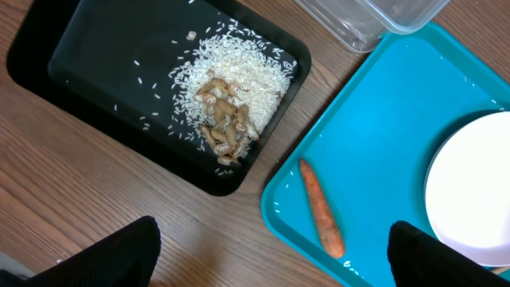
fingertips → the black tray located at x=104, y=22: 32.9 centimeters
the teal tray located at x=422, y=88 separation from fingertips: 30.3 centimeters
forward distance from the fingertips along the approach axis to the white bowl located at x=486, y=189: 20.5 centimeters
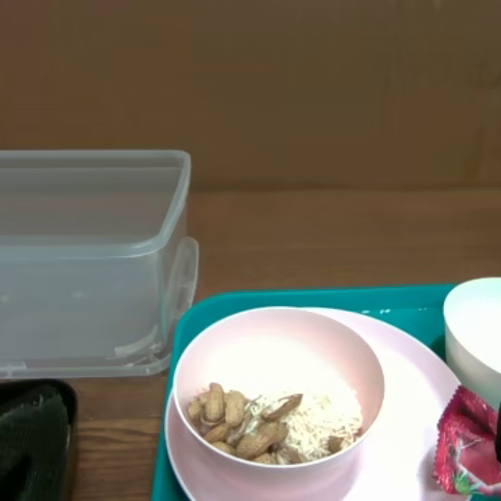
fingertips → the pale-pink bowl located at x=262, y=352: 22.9 centimeters
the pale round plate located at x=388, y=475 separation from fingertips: 19.3 centimeters
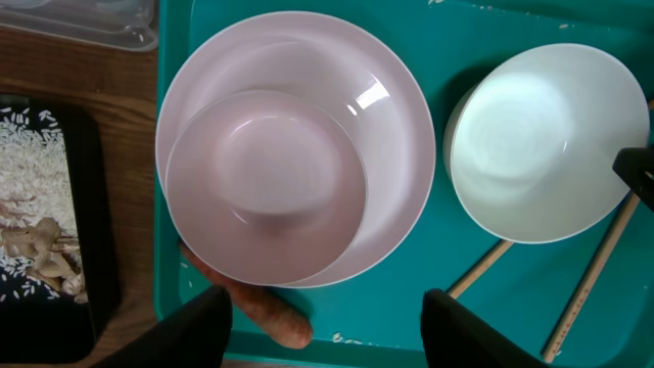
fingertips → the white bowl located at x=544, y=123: 22.3 centimeters
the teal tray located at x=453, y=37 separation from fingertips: 20.6 centimeters
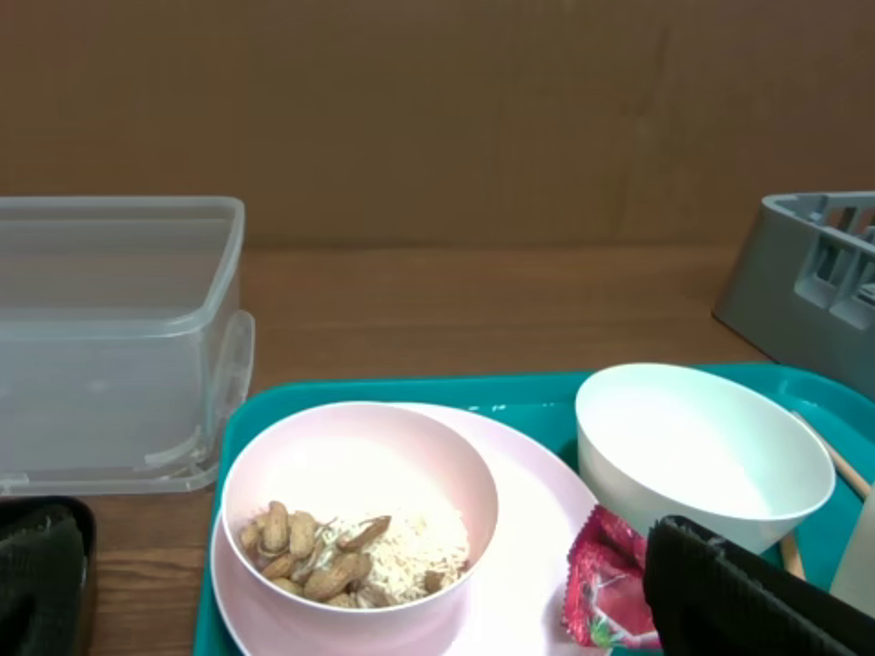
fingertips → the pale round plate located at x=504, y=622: 19.3 centimeters
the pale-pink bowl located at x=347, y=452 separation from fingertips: 22.7 centimeters
